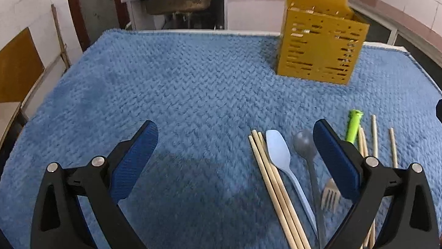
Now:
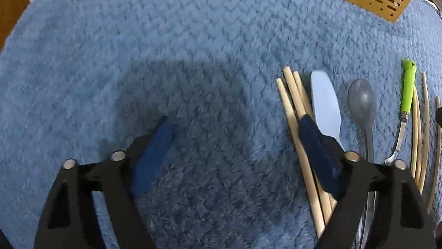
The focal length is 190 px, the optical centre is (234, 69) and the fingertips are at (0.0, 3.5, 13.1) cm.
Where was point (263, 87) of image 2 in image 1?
[240, 142]
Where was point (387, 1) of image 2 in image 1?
[335, 70]
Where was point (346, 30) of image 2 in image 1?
[299, 101]
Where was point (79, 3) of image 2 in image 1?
[114, 86]
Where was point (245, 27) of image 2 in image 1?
[229, 109]
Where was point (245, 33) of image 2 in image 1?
[229, 113]
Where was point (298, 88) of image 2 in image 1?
[261, 141]
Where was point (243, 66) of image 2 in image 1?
[228, 131]
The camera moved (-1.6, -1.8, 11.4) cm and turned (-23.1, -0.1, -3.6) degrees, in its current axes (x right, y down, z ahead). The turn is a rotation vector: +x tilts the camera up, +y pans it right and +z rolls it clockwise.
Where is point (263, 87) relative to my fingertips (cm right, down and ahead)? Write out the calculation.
Match in image 1: (240, 142)
Lens distortion: small
With the camera's turn undone = (240, 142) rotated by (23.1, 0.1, 3.6) degrees = (238, 62)
Parallax in x = 238 - 263 = -25 px
Pixels from centre = 238 - 234 = 4 px
Depth = (focal length × move right - pixels from centre × move ahead) / parallax = (190 × (-1.6) - 4 × 11.4) / (-25) = (-304 - 45.6) / (-25) = -349.6 / (-25) = 14.0 cm
Right of the camera = (x - centre x) × depth / focal length = (263 - 234) × 14.0 / 190 = 2.1 cm
Down from the camera = (y - centre y) × depth / focal length = (87 - 69) × 14.0 / 190 = 1.3 cm
From the fingertips = (right, down, depth) - fingertips = (2.1, 1.3, 14.0) - (0.0, 3.5, 13.1) = (2.1, -2.2, 0.9) cm
Between the fingers? maybe
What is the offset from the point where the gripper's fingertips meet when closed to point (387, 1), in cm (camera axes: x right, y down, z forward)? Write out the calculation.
Match in image 1: (335, 70)
Lens distortion: too large to triangulate
Estimated depth ≈ 18.5 cm
Right of the camera ≈ 21.2 cm
Down from the camera ≈ -9.4 cm
From the fingertips = (right, down, depth) - fingertips = (21.2, -9.4, 18.5) - (0.0, 3.5, 13.1) = (21.2, -12.9, 5.4) cm
Between the fingers? no
